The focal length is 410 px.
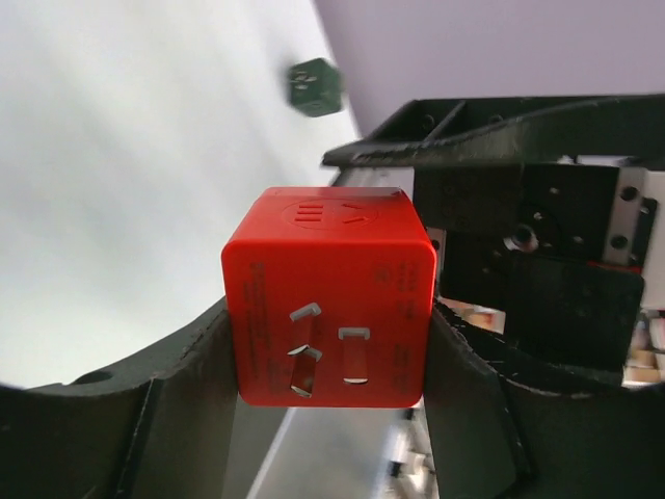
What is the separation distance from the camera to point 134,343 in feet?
1.120

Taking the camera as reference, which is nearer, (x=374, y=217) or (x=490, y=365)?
(x=490, y=365)

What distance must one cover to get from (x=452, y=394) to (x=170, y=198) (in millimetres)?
345

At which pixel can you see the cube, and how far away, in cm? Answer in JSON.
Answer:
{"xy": [328, 301], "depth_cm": 11.1}

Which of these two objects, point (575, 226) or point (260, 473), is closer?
point (575, 226)

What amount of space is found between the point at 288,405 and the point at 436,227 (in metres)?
0.114

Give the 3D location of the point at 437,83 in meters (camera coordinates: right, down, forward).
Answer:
(0.173, -0.288, 0.688)

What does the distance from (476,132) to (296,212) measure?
0.069 metres

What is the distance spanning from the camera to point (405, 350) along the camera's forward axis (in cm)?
11.7

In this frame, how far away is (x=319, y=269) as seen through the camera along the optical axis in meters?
0.108

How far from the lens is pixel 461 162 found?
0.466 ft

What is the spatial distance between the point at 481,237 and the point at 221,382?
5.36 inches

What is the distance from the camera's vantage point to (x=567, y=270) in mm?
168

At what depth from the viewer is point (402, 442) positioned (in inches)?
34.62

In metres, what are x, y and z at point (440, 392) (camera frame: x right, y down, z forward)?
(0.028, 0.038, 0.110)

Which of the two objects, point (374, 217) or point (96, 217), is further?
point (96, 217)

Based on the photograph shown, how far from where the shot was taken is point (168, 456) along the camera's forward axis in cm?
7.4

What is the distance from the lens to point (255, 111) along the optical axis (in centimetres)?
48.8
